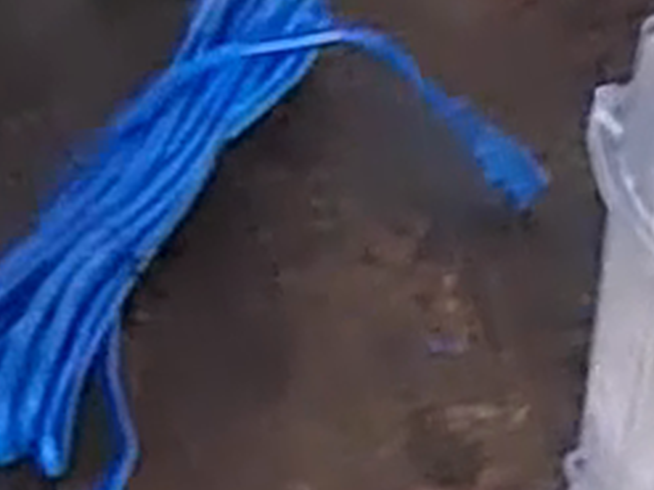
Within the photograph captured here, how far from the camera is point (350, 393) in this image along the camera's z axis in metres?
0.88

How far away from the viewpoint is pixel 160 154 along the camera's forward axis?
3.065ft

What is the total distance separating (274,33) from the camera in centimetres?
98.4

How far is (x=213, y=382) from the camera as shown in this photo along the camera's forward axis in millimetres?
897

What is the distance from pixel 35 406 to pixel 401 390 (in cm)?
17.0

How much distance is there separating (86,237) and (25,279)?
37 millimetres

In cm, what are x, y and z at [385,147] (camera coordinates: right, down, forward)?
(3.2, -5.4, 100.0)

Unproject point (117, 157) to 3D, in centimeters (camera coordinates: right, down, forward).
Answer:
(-10.5, -4.4, 94.6)

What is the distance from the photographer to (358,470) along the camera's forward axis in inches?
33.24

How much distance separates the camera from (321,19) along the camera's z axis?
3.374ft

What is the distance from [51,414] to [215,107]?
0.20 metres

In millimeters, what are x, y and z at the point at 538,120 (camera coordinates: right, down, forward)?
(132, -78, 1129)

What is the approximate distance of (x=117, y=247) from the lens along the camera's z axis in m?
0.89

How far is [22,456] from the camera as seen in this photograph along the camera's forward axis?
828 mm

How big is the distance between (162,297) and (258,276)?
0.05 meters

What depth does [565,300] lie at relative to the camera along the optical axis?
0.91 meters
